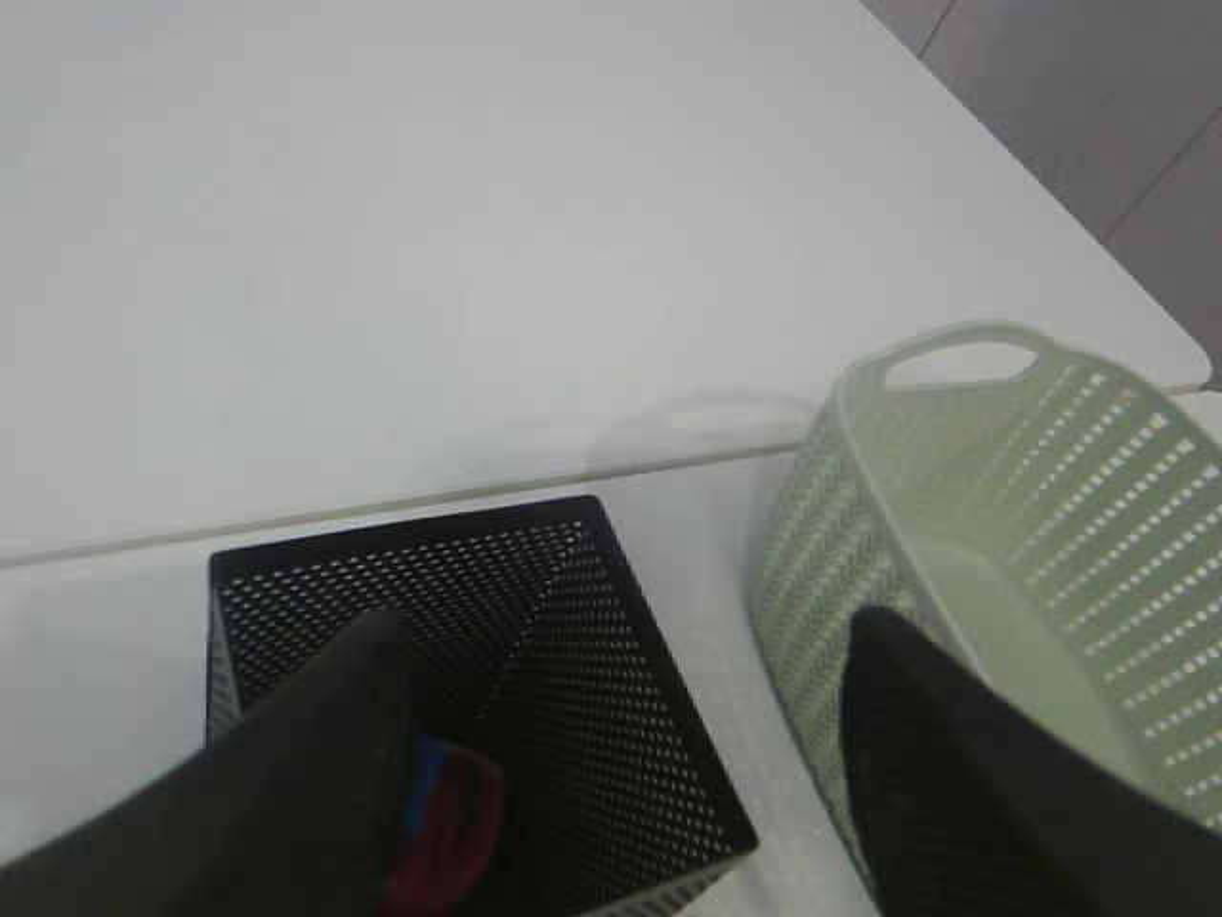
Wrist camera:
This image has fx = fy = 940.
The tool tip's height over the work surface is 141 millimetres.
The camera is 244 millimetres above the work surface.
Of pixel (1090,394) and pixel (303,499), pixel (303,499) is lower.
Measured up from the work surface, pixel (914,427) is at 58 millimetres.
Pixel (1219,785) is 17 millimetres above the work surface.
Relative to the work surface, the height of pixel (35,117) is 0 millimetres.
